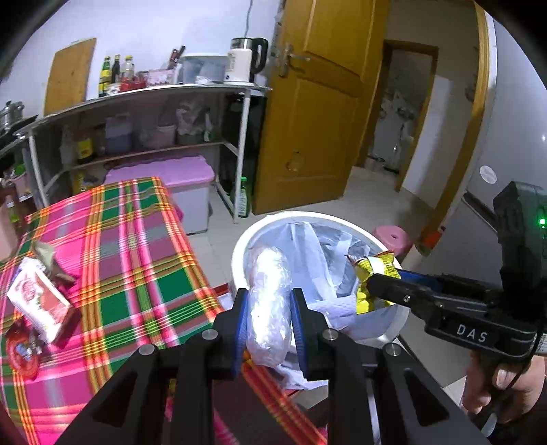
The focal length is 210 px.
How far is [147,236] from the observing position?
25.9 centimetres

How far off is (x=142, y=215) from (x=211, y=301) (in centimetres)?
19.8

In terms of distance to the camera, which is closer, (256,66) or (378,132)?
(256,66)

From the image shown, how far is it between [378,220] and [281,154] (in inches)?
36.89

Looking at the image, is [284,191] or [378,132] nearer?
[284,191]

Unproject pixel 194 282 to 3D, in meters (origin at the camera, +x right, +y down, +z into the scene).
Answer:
(-0.084, 0.048, 0.217)

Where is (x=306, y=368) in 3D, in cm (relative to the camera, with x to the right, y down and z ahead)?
(1.3, 4.9, 6.8)

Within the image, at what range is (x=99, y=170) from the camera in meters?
0.866

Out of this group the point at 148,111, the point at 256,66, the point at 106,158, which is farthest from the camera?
the point at 148,111

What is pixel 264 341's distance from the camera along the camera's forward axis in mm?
95

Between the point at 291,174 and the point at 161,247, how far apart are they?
1.062 meters

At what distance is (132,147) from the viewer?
0.865 metres

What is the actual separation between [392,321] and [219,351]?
0.221 meters

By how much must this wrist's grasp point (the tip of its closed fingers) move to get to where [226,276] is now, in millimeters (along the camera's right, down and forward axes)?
(-192, 124, 748)

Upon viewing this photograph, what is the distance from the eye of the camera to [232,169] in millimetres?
1177

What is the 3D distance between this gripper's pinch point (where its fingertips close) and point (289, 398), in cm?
10.2

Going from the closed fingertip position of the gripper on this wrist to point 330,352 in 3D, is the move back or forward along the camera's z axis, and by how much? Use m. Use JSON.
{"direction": "back", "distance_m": 0.059}

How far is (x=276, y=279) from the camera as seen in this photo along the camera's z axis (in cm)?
11.6

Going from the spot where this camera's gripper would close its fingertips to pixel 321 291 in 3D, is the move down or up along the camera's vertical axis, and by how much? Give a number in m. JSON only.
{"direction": "down", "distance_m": 0.068}

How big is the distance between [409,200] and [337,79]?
1.730 m

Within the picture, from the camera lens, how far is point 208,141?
41.69 inches

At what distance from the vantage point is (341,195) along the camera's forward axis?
163.7 cm

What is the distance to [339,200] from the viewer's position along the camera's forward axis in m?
1.624

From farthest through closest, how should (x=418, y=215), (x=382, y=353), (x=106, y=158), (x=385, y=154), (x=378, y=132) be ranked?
(x=385, y=154), (x=378, y=132), (x=418, y=215), (x=106, y=158), (x=382, y=353)

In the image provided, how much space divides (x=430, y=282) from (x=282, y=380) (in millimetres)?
190

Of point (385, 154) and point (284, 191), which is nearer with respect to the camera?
point (284, 191)

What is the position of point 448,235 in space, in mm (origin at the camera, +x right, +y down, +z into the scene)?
(566, -12, 497)
